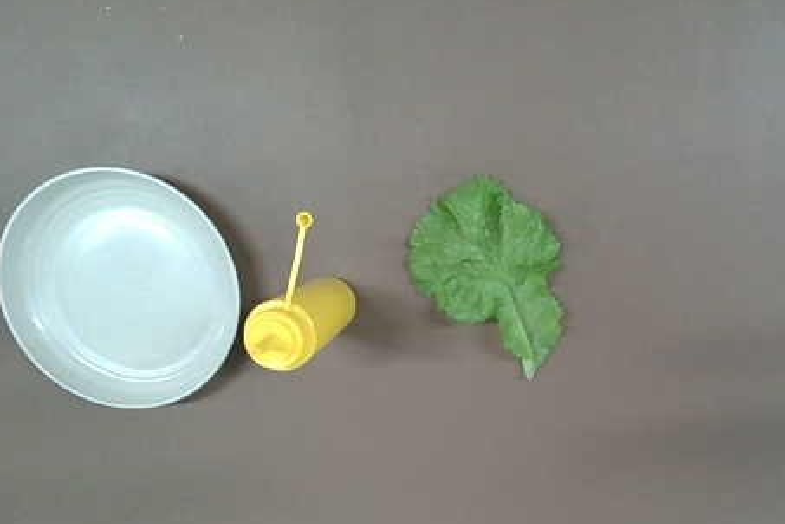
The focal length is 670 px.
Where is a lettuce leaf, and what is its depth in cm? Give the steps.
Position in the image: (482, 250)
Endpoints: (426, 213), (562, 316)
Span in pixels = √((562 - 426)² + (316 - 213)²) = 171 px
Real span ≈ 14.1 cm
Distance = focal length · real span / span in pixels = 670 · 14.1 / 171 = 55.2 cm
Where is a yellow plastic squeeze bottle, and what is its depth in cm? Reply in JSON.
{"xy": [286, 328], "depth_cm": 42.6}
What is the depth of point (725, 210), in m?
0.56
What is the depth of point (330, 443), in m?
0.61
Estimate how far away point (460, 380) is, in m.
0.59
